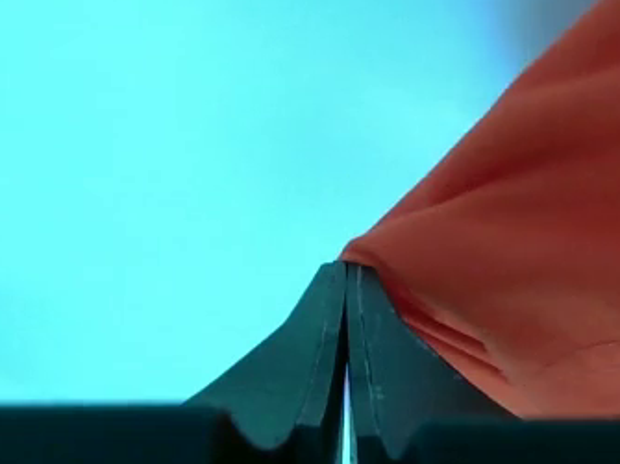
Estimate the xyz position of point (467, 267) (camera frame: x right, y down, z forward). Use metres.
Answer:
(0.040, 0.009, 0.180)

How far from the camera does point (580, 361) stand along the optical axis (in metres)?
0.209

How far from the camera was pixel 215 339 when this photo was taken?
328 millimetres

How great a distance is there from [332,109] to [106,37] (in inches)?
3.37

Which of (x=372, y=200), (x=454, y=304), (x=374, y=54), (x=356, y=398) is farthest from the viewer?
(x=372, y=200)

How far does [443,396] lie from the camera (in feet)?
0.265

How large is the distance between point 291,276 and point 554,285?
0.397 ft

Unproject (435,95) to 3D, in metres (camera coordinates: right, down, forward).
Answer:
(0.039, -0.042, 0.219)

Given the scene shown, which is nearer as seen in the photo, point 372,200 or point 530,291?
point 530,291

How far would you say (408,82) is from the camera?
220mm

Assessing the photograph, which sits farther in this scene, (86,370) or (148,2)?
(86,370)

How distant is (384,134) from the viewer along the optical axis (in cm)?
23.4

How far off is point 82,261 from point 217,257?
0.073 m

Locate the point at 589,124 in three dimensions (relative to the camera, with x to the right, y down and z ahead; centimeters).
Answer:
(6.8, -2.6, 17.1)

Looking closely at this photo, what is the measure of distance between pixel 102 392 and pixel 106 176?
5.69 inches

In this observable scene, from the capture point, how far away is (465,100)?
21.6 centimetres

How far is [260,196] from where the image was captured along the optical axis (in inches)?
10.61

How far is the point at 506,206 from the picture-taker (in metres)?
0.178

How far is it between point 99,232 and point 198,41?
11.2 centimetres

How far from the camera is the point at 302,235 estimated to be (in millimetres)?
273

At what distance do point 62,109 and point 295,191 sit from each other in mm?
98

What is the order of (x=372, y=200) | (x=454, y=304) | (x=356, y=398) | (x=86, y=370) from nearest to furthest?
(x=356, y=398)
(x=454, y=304)
(x=372, y=200)
(x=86, y=370)

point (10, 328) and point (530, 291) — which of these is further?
point (10, 328)
